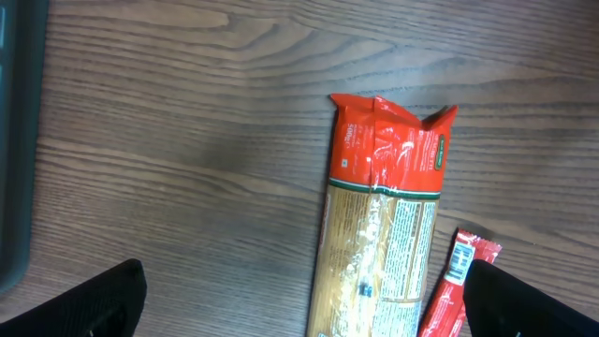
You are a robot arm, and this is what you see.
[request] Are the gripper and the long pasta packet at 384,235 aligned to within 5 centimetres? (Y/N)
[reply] N
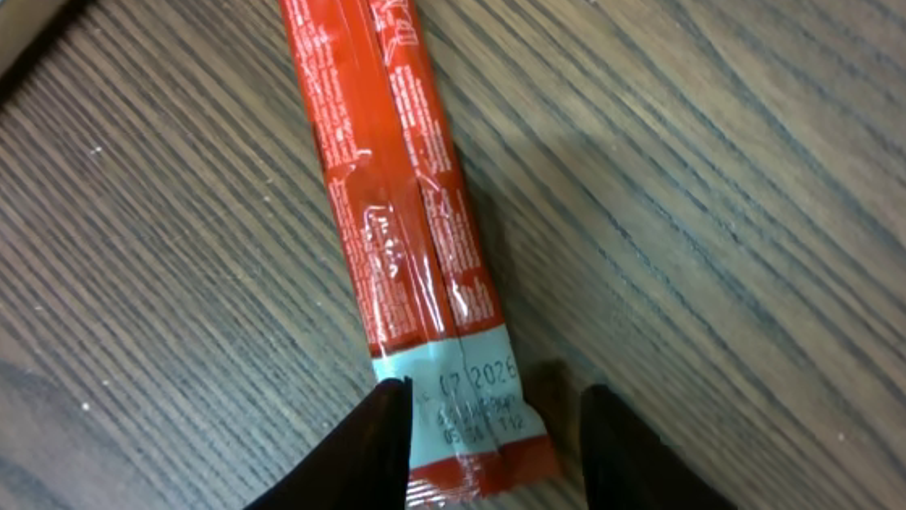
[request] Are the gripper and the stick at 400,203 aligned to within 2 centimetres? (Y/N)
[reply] N
